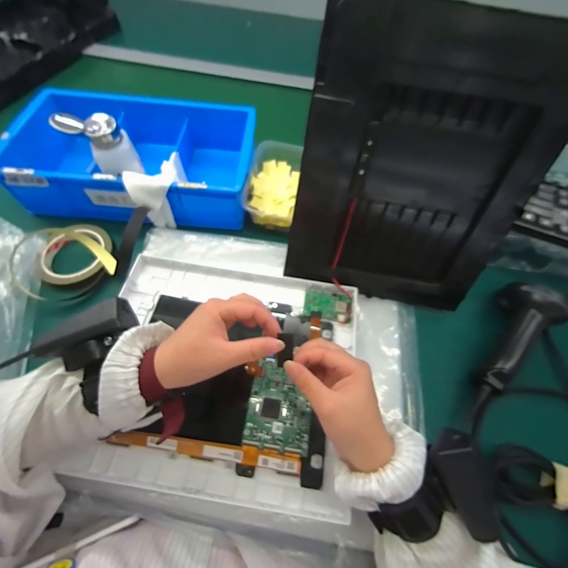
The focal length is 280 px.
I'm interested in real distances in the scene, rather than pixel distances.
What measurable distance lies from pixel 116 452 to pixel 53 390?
0.117 m

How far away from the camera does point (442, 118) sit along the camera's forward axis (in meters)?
0.263

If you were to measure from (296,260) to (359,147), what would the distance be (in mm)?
150

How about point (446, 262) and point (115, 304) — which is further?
point (446, 262)

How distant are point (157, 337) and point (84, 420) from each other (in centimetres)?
8.0

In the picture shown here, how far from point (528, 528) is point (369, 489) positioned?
0.218 m

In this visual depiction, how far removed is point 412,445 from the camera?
0.747 ft

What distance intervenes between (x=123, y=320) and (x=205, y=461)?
0.171 metres

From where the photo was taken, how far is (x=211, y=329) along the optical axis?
227 mm

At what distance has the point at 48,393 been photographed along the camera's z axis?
21.4 cm

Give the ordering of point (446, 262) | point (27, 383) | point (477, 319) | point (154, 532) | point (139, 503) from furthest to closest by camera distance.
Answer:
point (477, 319), point (446, 262), point (139, 503), point (154, 532), point (27, 383)

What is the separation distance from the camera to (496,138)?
0.269m

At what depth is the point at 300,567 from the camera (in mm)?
245

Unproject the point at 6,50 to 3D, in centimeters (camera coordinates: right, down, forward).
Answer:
(-66.9, -56.3, 67.7)

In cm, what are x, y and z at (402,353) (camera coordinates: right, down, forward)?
(15.3, 8.9, 36.1)

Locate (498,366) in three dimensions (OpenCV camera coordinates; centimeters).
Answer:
(25.1, 9.7, 32.8)

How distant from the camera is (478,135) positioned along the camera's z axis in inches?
10.58

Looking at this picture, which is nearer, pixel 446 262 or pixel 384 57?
pixel 384 57

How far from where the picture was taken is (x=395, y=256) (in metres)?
0.354

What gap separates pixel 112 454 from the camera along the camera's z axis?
289 millimetres

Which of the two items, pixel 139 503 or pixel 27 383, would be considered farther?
pixel 139 503

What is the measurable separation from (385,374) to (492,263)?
0.263 m

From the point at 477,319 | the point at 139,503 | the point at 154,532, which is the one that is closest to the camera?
the point at 154,532
